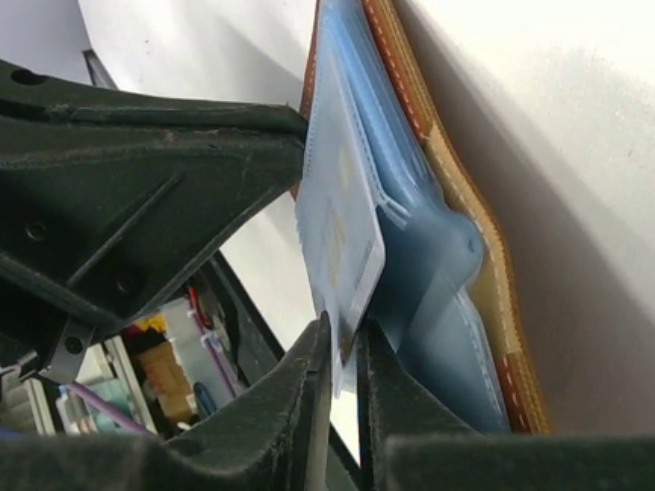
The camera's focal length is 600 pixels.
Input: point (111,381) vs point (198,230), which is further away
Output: Point (111,381).
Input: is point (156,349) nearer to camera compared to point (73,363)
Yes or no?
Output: No.
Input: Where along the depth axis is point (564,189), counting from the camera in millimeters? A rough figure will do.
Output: 98 millimeters.
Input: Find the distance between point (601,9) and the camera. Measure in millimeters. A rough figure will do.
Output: 80 millimeters.
